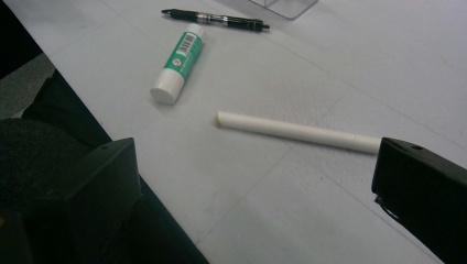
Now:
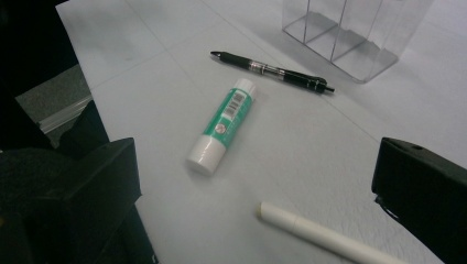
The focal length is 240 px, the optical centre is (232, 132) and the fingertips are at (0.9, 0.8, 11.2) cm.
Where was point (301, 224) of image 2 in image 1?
[250, 121]
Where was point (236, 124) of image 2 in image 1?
[190, 60]
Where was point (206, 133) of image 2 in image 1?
[165, 67]
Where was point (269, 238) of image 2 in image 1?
[227, 138]
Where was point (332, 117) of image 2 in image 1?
[270, 48]
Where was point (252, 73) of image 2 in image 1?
[200, 24]
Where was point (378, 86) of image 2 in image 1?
[304, 21]
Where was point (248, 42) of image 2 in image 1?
[194, 1]
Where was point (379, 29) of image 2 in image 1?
out of view
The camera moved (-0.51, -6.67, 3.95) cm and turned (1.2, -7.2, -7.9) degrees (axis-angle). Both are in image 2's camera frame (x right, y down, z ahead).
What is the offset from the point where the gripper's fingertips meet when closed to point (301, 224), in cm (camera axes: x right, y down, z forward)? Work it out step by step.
In image 1: (250, 121)
Lens distortion: small
Corrected for the turn = (250, 121) rotated by (-1.2, 7.2, 7.9) degrees = (282, 131)
Shift in y = 131 - 224 = -93 px
Pixels from centre = 131 - 132 = -1 px
Depth = (focal length * move down - pixels from centre * move ahead) / shift = (240 * (-6.67) - (-1) * 3.95) / (-93) = (-1600.8 - (-3.95)) / (-93) = -1596.85 / (-93) = 17.2 cm
Right of the camera = (x - centre x) * depth / focal length = (301 - 232) * 17.2 / 240 = 4.9 cm
Down from the camera = (y - centre y) * depth / focal length = (224 - 132) * 17.2 / 240 = 6.6 cm
From the fingertips = (right, down, depth) - fingertips = (4.9, 6.6, 17.2) - (0.9, 0.8, 11.2) = (4.0, 5.8, 6.0) cm
Between the fingers? no
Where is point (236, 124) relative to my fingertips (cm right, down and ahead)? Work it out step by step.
In image 1: (190, 60)
Lens distortion: small
Corrected for the turn = (190, 60) rotated by (-1.2, 7.2, 7.9) degrees = (230, 63)
Shift in y = 63 - 124 = -61 px
Pixels from centre = 63 - 132 = -69 px
Depth = (focal length * move down - pixels from centre * move ahead) / shift = (240 * (-6.67) - (-69) * 3.95) / (-61) = (-1600.8 - (-272.55)) / (-61) = -1328.25 / (-61) = 21.8 cm
Right of the camera = (x - centre x) * depth / focal length = (236 - 232) * 21.8 / 240 = 0.4 cm
Down from the camera = (y - centre y) * depth / focal length = (124 - 132) * 21.8 / 240 = -0.7 cm
From the fingertips = (right, down, depth) - fingertips = (0.4, -0.7, 21.8) - (0.9, 0.8, 11.2) = (-0.5, -1.5, 10.6) cm
Between the fingers? no
